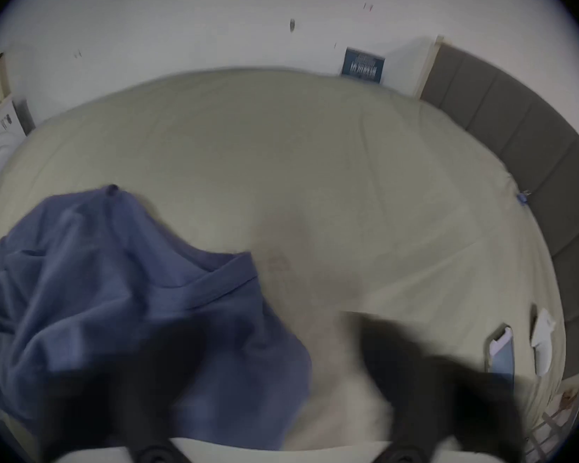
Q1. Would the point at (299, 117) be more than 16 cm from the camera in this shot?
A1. Yep.

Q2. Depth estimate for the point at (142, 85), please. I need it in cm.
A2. 46.7 cm.

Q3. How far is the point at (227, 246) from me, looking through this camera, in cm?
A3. 15.9 cm.

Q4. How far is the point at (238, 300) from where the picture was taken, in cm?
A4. 12.0 cm.

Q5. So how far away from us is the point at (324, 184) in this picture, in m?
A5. 0.208 m.

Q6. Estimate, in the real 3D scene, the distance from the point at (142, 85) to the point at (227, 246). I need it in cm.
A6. 80.1 cm.

